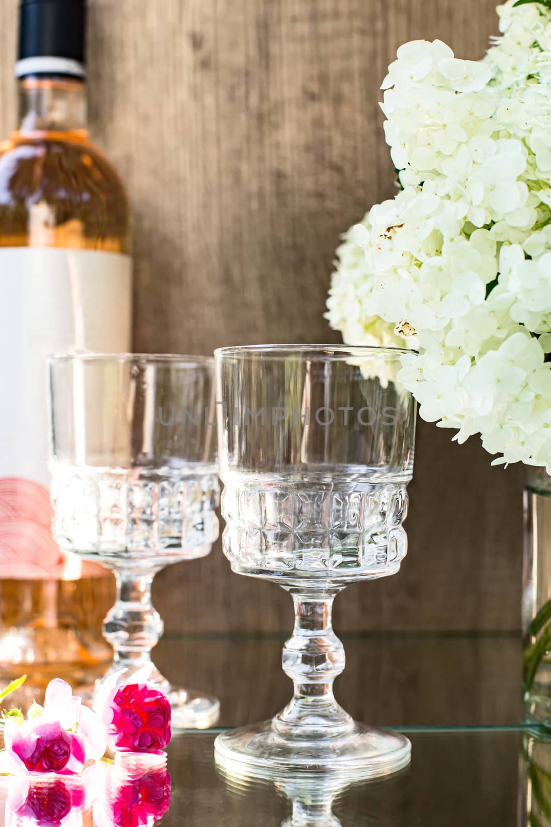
How wide does the glass stem at x=313, y=671 measure (centimeters)? 2.1
I'm wondering how far the empty wine glass at x=314, y=523 is from the glass foot base at x=312, y=752. Measure in centimeters. 7.9
What's the minimum gripper opening that fits around the bottle neck (centimeters)? 3.0
How long is the glass foot base at x=312, y=752, as best you can tell (centimeters)? 6.8
Could a parallel gripper set to 9 cm close around the empty wine glass at x=314, y=523? Write 1 for yes and 0 for no. 1
how long is the thing, the empty wine glass at x=314, y=523
Measure in centimeters. 14.7
